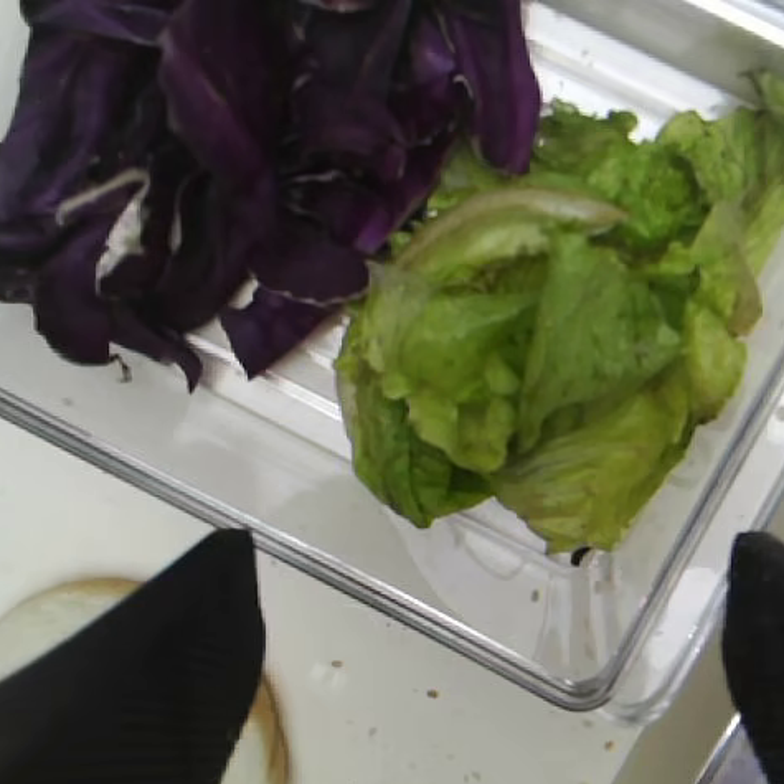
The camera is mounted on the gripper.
Measured along the approach axis, the fingertips are short of the lettuce at x=558, y=365 by 4.9 cm.
With respect to the fingers, the lettuce at x=558, y=365 is located on the right.
